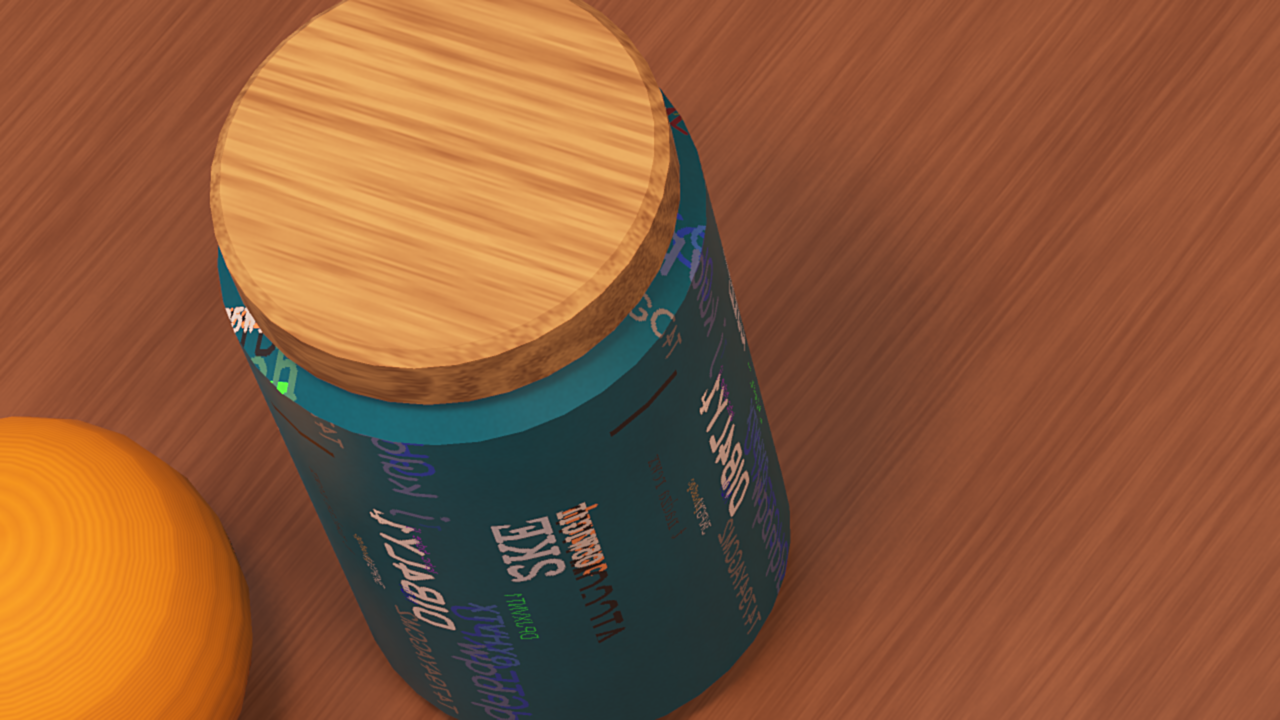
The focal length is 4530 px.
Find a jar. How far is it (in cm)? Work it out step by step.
Position in the image: (504, 353)
Endpoints: (274, 418), (735, 298)
Size in pixels = sqrt((735 - 274)**2 + (418 - 298)**2) = 476 px
Physical size ~ 7.5 cm
Depth = focal length * physical size / size in pixels = 4530 * 7.5 / 476 = 71.4 cm
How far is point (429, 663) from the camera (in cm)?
75.7
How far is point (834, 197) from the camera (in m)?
0.822
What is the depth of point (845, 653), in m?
0.776
